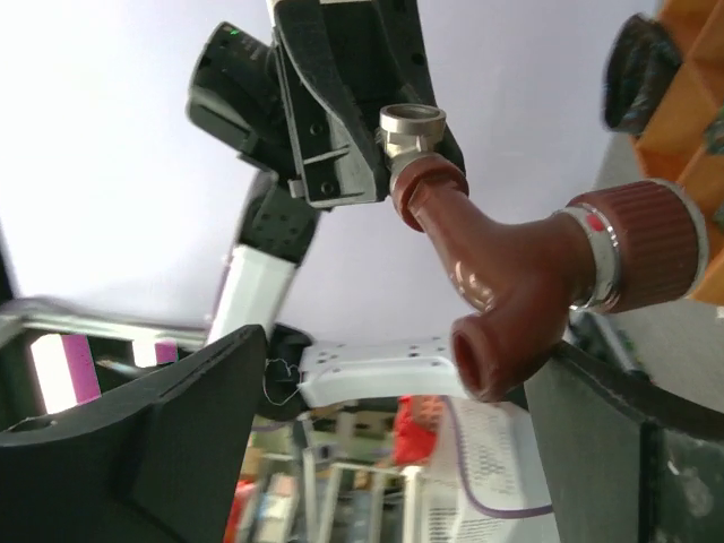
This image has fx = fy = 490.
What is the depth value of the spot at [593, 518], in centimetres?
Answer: Approximately 9.2 centimetres.
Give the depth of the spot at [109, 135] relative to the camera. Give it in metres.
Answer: Approximately 0.764 metres.
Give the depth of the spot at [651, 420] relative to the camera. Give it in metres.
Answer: Approximately 0.072 metres.
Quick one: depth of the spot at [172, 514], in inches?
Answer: Approximately 3.7 inches.
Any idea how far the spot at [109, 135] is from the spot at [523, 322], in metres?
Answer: Approximately 0.804 metres.
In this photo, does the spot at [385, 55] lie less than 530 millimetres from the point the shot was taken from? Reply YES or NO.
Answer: YES.
